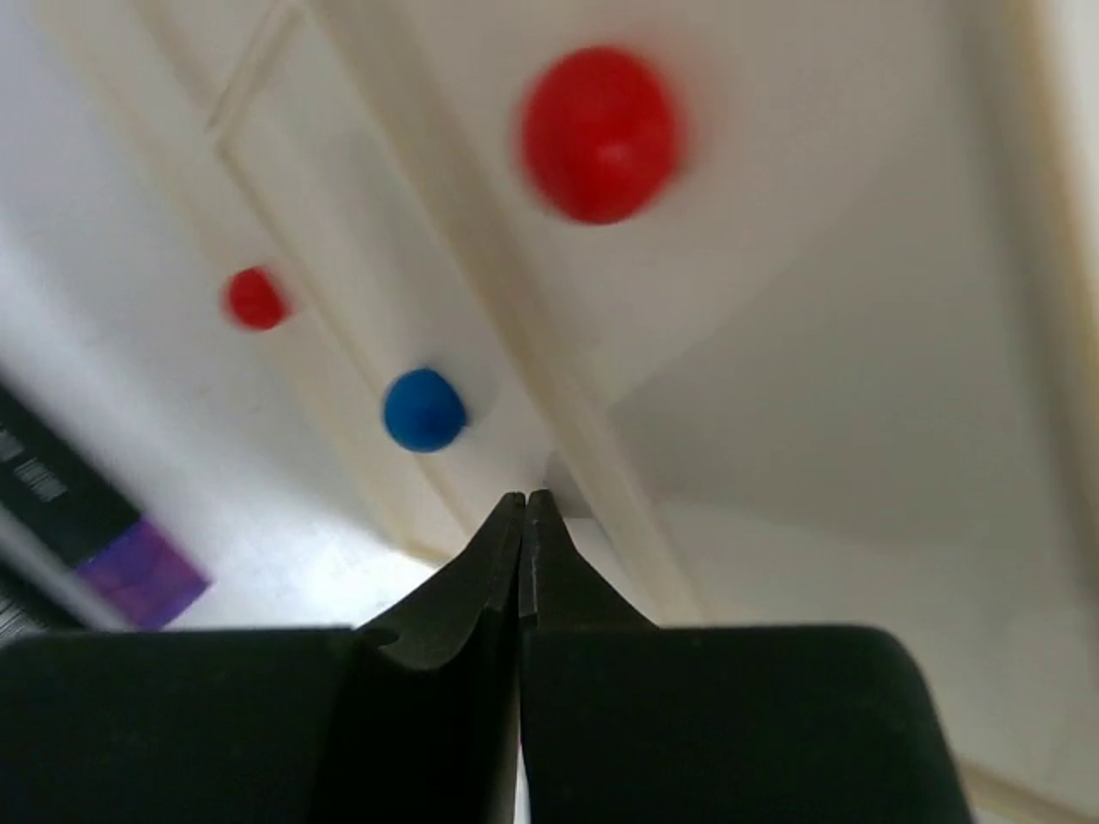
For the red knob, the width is 18 mm.
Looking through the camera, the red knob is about 72 mm away.
